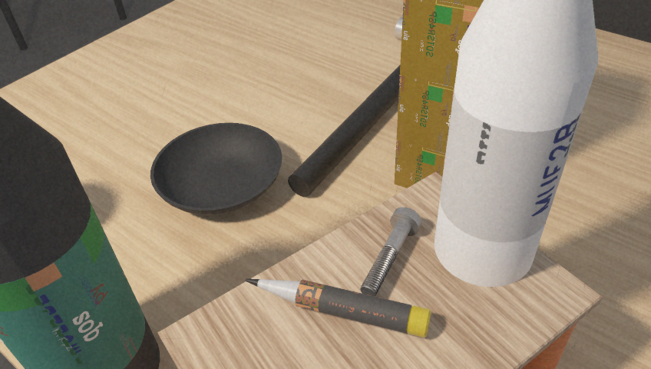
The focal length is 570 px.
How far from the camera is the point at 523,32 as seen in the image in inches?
8.98

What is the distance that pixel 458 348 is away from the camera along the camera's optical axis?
11.91 inches

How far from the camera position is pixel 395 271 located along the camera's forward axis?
34.1cm

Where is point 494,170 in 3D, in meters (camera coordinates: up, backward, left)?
(0.007, -0.270, -0.081)

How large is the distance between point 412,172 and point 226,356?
0.26 metres

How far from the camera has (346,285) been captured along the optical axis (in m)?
0.34

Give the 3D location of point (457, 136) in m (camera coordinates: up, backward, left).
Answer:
(0.024, -0.279, -0.065)

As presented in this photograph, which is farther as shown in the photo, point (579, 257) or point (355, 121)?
point (355, 121)

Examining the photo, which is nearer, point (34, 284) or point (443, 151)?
point (34, 284)

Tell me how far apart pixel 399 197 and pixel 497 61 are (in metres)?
0.16

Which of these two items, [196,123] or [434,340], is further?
[196,123]

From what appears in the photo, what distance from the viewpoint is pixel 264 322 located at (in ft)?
1.05

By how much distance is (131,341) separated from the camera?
357mm

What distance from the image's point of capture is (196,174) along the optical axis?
54.2 centimetres

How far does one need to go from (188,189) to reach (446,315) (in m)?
0.29

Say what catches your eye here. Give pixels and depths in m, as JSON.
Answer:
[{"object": "marker", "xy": [351, 305], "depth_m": 0.309}, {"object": "bowl", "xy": [216, 168], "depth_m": 0.546}, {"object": "bolt", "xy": [402, 229], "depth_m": 0.347}]

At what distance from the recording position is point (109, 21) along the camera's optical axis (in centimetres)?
223.2

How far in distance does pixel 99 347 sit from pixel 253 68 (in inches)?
16.60
